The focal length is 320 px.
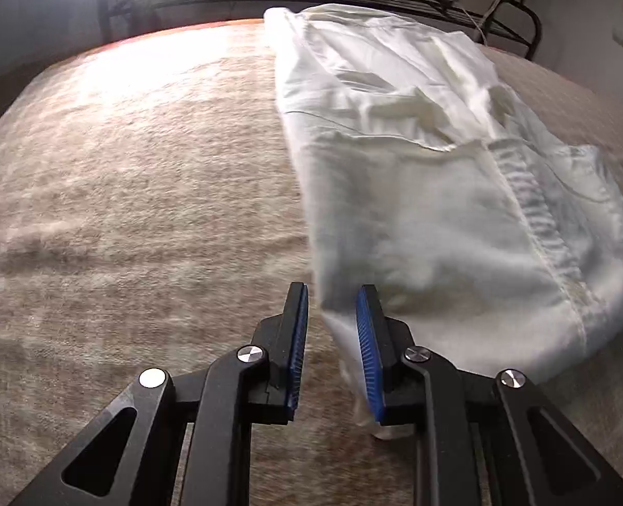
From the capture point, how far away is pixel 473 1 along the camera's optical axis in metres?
1.012

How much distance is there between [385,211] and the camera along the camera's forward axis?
15.8 cm

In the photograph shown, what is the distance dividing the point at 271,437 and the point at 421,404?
70mm

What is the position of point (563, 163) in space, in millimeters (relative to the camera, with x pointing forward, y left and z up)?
(212, -226, 73)

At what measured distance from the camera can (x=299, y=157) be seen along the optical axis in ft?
0.546

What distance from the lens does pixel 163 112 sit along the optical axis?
0.216 m

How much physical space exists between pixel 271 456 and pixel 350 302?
0.071 metres

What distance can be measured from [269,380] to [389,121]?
18.1 centimetres

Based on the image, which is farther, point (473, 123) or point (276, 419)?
point (473, 123)

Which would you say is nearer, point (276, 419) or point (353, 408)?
point (276, 419)

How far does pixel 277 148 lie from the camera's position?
0.639ft

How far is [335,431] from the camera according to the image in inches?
4.43

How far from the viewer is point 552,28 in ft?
2.998

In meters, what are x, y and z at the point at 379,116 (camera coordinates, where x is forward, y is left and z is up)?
(0.197, -0.046, 0.091)

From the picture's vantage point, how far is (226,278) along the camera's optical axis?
0.478 ft

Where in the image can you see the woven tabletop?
[117, 223]

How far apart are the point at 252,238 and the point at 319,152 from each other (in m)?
0.058

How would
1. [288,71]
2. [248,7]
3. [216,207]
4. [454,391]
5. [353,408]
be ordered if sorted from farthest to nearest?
[248,7]
[288,71]
[216,207]
[353,408]
[454,391]
